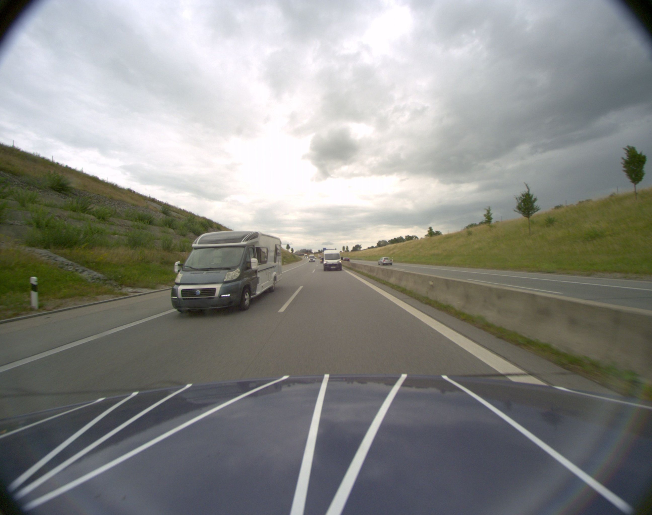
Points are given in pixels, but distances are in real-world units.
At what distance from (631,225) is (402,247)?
55.8 metres

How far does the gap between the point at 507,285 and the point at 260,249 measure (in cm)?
1329

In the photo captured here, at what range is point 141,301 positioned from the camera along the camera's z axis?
33.5 ft

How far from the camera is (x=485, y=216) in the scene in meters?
40.0

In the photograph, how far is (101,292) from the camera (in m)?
10.5

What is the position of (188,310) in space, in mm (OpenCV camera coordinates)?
(-3723, 1354, 6152)

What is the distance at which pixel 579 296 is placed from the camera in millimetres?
8984

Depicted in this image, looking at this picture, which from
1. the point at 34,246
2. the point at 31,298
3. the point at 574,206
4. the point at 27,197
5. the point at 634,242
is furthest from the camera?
the point at 574,206

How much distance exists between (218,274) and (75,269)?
36.5 feet

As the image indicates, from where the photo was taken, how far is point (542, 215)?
34.1 meters

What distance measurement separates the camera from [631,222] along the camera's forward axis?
1987 centimetres

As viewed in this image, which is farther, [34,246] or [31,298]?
[34,246]

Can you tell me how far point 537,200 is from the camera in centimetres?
2881

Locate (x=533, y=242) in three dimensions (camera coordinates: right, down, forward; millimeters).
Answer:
(23661, -2053, 26241)

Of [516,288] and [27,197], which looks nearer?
[516,288]

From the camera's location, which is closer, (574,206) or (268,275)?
(268,275)

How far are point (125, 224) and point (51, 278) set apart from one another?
66.3 feet

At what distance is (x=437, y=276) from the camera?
18285mm

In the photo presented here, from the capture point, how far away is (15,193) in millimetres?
18340

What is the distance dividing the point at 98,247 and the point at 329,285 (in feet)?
55.1

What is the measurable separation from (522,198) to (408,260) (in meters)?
23.5

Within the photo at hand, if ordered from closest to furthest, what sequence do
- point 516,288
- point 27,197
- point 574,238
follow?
point 516,288, point 27,197, point 574,238

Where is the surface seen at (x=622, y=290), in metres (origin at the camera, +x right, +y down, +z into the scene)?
(12.92, 1.33, 10.01)
